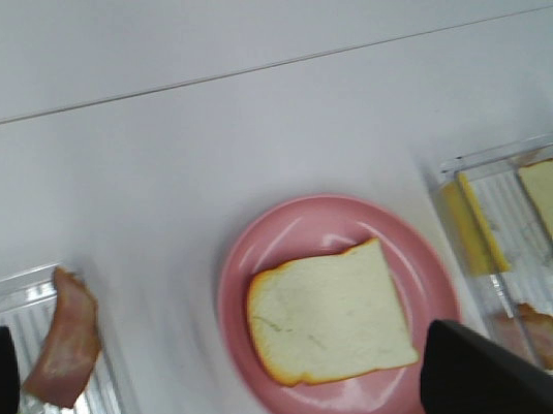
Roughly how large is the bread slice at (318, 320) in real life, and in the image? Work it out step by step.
Physical size ~ 13.0 cm
Edges: (253, 339), (397, 299)
Size in the image = sqrt((397 - 253)**2 + (339 - 299)**2) = 149 px
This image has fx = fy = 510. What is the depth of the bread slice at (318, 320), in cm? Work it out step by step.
Distance from the camera = focal length * physical size / size in the image = 510 * 13.0 / 149 = 44.5 cm
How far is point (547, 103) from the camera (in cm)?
53.9
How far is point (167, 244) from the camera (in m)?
0.441
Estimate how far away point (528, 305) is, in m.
0.473
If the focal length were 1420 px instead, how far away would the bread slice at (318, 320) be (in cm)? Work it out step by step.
Distance from the camera = focal length * physical size / size in the image = 1420 * 13.0 / 149 = 123.9 cm
